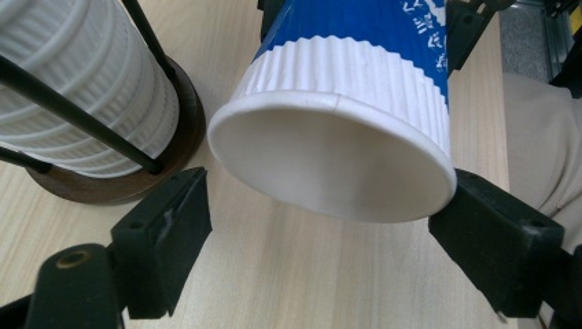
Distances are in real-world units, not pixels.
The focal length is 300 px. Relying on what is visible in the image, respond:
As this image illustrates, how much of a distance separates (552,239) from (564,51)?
1373 mm

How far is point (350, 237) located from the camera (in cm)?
18.0

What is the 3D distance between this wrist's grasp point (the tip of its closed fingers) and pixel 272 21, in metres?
0.066

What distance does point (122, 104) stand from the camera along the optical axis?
12.8 centimetres

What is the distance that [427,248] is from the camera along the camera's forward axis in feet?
0.590

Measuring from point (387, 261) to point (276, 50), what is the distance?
152mm

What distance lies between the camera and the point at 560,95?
0.297 m

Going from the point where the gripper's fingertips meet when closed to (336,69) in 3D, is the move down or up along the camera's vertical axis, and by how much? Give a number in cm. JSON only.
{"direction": "up", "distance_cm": 2.6}

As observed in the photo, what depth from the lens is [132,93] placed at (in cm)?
13.1

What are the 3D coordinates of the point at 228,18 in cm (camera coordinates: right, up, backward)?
(-4.7, 11.0, -22.4)

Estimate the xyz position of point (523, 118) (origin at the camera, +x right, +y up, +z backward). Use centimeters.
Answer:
(22.3, 4.4, -28.3)

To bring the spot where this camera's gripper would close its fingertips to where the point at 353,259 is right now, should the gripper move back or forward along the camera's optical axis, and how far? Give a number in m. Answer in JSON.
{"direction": "forward", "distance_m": 0.063}

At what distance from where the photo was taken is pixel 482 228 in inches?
2.58

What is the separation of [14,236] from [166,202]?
0.546 ft

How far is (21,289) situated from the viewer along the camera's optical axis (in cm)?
16.2

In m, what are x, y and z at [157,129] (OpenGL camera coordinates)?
(-0.073, 0.019, -0.161)

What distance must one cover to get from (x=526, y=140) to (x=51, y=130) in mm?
355

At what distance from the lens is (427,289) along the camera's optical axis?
0.568ft

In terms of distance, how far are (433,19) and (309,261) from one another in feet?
0.450

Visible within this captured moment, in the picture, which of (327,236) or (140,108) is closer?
(140,108)

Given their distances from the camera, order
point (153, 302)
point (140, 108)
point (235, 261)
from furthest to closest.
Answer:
1. point (235, 261)
2. point (140, 108)
3. point (153, 302)

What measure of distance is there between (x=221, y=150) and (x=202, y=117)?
117mm

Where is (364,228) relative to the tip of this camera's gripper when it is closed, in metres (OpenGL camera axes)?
(0.035, -0.031, -0.068)

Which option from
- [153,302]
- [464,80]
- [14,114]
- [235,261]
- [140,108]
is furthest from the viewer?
[464,80]

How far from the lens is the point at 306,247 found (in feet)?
0.581

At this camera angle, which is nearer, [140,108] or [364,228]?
[140,108]

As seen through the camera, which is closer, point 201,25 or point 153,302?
point 153,302
